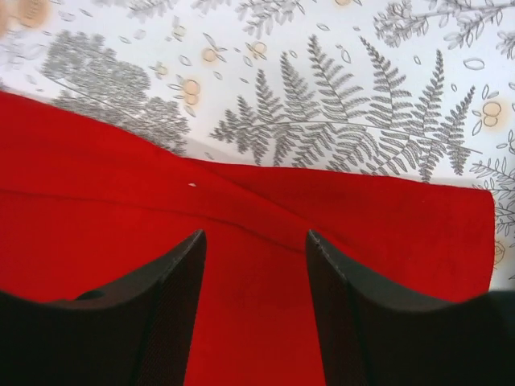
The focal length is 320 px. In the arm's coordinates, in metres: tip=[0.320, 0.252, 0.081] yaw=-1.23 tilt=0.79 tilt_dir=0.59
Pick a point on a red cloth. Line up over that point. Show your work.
Red cloth: at (97, 202)
Spot straight below the gripper: (277, 215)
Error right in the image ≈ -0.136 m
Error up in the image ≈ 0.006 m
Image right, in the arm's axes = (cos(yaw), sin(yaw)) = (cos(-1.23), sin(-1.23)) = (0.334, -0.942)
Image up, in the arm's axes = (-sin(yaw), cos(yaw)) = (0.942, 0.334)
Move = error right × image right + error up × image up = -0.136 × (0.334, -0.942) + 0.006 × (0.942, 0.334) = (-0.040, 0.130) m
Target = tip + move = (0.320, 0.252) + (-0.040, 0.130) = (0.280, 0.382) m
Distance to move = √((-0.040)² + 0.130²) = 0.136 m
Lined up before the move (within 0.02 m)? 0.136 ≥ 0.02, so no
